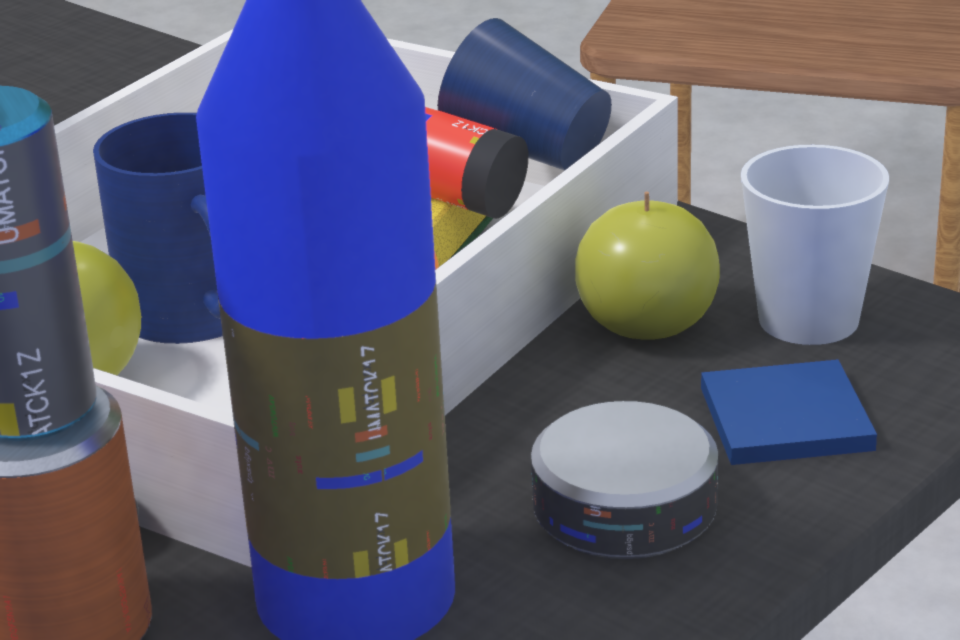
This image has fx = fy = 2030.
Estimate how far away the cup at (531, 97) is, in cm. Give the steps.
True span ≈ 9.6 cm
Edge pixels: (453, 56), (603, 135)
Span in pixels = √((603 − 453)² + (135 − 56)²) = 170 px
Distance = focal length × true span ÷ span in pixels = 2030 × 9.6 ÷ 170 = 114.6 cm
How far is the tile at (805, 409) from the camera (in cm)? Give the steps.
True span ≈ 7.3 cm
Edge pixels: (713, 419), (861, 404)
Span in pixels = √((861 − 713)² + (419 − 404)²) = 149 px
Distance = focal length × true span ÷ span in pixels = 2030 × 7.3 ÷ 149 = 99.5 cm
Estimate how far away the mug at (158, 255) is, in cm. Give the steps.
True span ≈ 12.5 cm
Edge pixels: (143, 117), (169, 343)
Span in pixels = √((169 − 143)² + (343 − 117)²) = 227 px
Distance = focal length × true span ÷ span in pixels = 2030 × 12.5 ÷ 227 = 111.8 cm
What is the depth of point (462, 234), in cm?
115.5
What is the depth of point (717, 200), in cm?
287.9
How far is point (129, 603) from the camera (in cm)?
85.3
